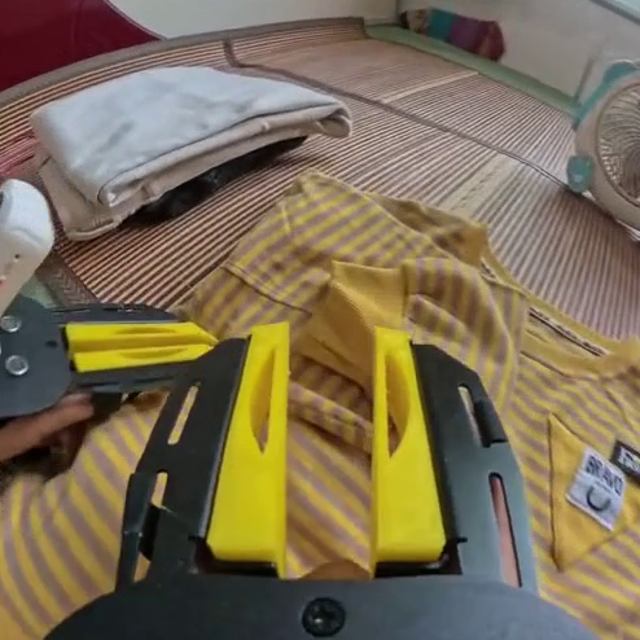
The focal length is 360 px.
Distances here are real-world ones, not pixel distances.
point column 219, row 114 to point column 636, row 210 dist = 0.71 m.
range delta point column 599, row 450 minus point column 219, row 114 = -0.15 m.
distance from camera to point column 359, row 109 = 0.71 m.
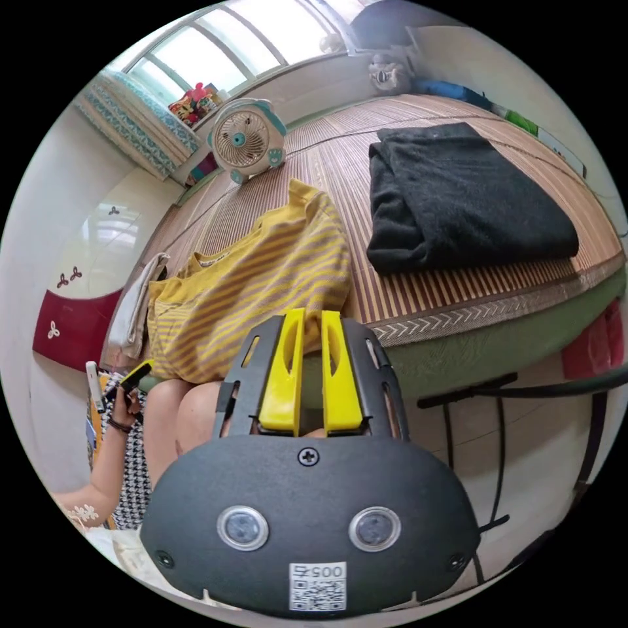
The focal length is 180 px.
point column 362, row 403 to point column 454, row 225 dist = 0.22 m.
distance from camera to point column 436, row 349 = 0.19 m.
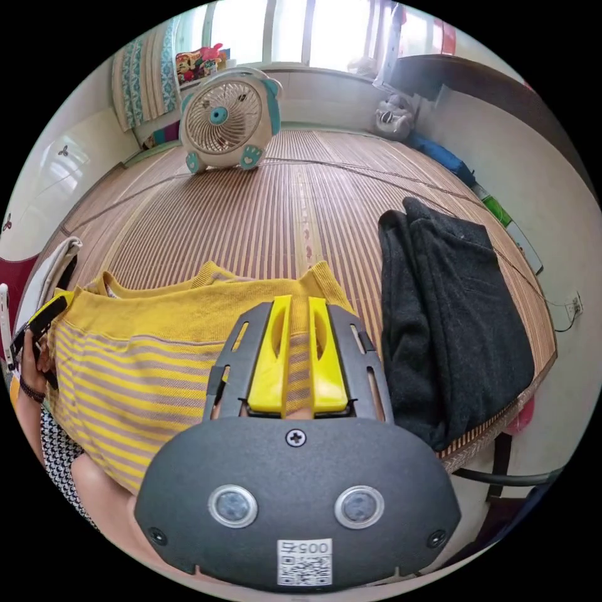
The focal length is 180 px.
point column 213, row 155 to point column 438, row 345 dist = 0.66 m.
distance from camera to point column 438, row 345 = 0.17 m.
